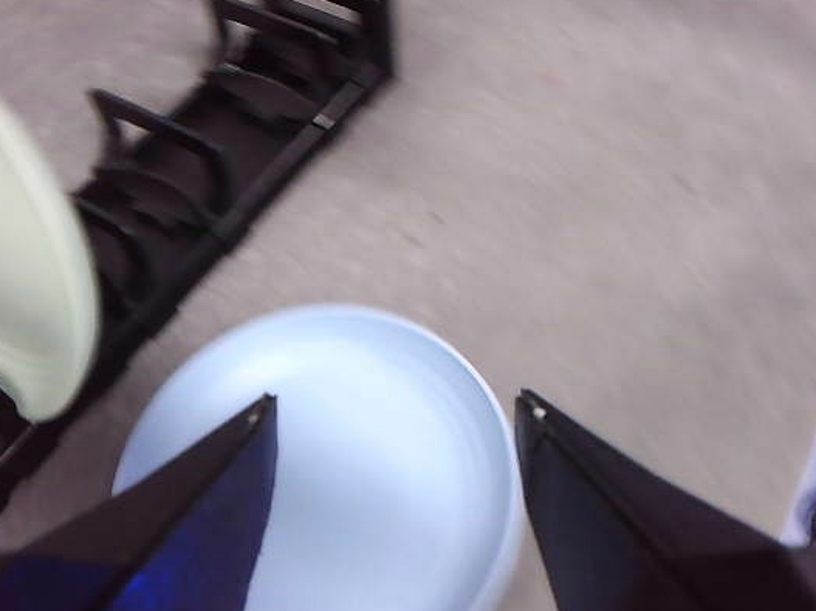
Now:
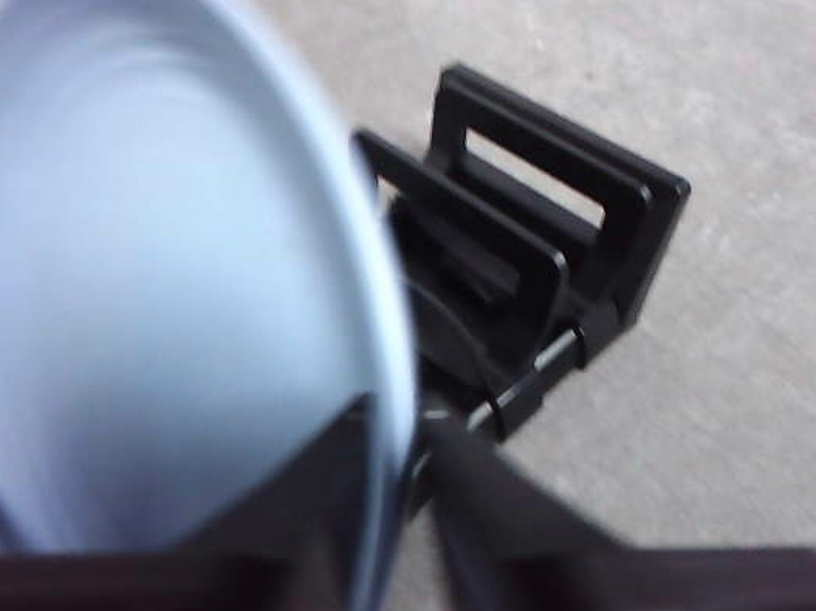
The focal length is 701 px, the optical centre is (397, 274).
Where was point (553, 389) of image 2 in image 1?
[349, 116]
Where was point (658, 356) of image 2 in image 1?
[409, 90]
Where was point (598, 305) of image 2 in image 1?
[362, 65]
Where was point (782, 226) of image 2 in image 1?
[480, 6]
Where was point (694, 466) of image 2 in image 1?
[426, 136]
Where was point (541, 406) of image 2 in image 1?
[347, 127]
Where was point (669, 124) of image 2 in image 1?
out of view
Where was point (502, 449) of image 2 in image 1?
[330, 151]
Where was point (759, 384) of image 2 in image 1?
[461, 92]
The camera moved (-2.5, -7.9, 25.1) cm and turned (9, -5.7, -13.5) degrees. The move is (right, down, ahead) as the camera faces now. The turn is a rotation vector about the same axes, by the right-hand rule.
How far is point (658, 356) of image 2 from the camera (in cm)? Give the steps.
Same point in image 1: (409, 90)
Lens distortion: small
With the camera's turn undone = (409, 90) rotated by (-9, 5.7, 13.5) degrees = (507, 218)
Parallax in x = 507 - 658 = -151 px
Pixels from centre = 507 - 397 = 110 px
Depth = (focal length * move right - pixels from centre * move ahead) / parallax = (701 * (-2.5) - 110 * 25.1) / (-151) = (-1752.5 - 2761) / (-151) = -4513.5 / (-151) = 29.9 cm
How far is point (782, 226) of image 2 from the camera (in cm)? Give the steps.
Same point in image 1: (480, 6)
Lens distortion: small
With the camera's turn undone = (480, 6) rotated by (-9, 5.7, 13.5) degrees = (593, 155)
Parallax in x = 593 - 782 = -189 px
Pixels from centre = 593 - 397 = 196 px
Depth = (focal length * move right - pixels from centre * move ahead) / parallax = (701 * (-2.5) - 196 * 25.1) / (-189) = (-1752.5 - 4919.6) / (-189) = -6672.1 / (-189) = 35.3 cm
